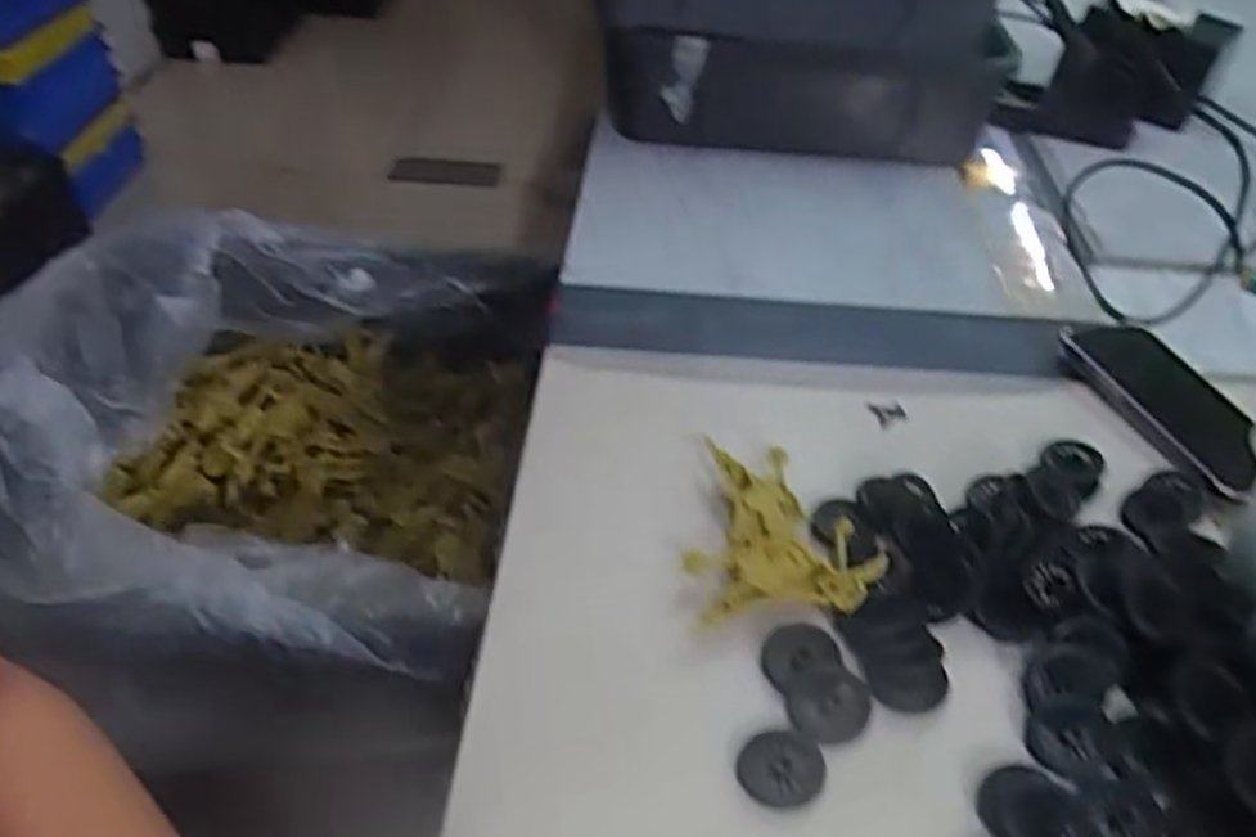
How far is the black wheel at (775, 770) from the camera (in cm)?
41.9
